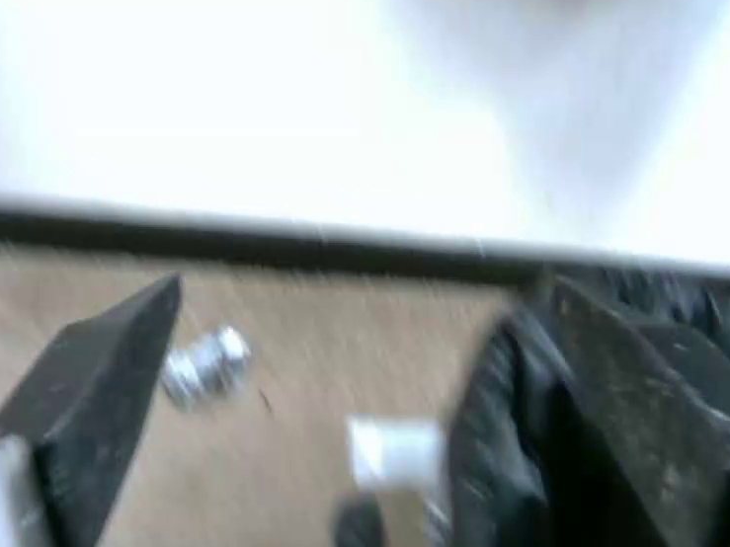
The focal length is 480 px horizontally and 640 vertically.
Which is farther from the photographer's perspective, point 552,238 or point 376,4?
point 552,238

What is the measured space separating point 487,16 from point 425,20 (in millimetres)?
60

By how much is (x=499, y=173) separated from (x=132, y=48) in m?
0.400

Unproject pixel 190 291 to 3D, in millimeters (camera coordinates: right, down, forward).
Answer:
(-217, 17, 585)

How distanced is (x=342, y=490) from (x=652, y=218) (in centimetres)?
44.0

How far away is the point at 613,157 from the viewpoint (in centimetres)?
55.5

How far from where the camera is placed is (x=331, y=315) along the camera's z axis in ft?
2.024

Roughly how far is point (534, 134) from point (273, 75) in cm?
28.6

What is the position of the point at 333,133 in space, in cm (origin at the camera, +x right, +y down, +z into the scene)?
(-3.4, -11.2, 52.2)

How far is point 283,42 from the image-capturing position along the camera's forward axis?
47.0 cm

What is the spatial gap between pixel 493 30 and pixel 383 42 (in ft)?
0.353

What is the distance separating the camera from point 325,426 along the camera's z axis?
523mm

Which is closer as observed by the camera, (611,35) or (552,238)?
(611,35)

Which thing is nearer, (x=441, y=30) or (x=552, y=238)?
(x=441, y=30)

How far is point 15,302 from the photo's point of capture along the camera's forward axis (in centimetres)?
53.1

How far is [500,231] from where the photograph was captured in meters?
0.604

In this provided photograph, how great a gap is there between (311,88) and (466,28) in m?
0.158

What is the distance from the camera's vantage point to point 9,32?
433mm

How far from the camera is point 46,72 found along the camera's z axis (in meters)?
0.455

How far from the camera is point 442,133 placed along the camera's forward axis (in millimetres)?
536

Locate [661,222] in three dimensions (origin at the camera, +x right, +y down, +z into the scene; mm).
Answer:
(354, -45, 606)
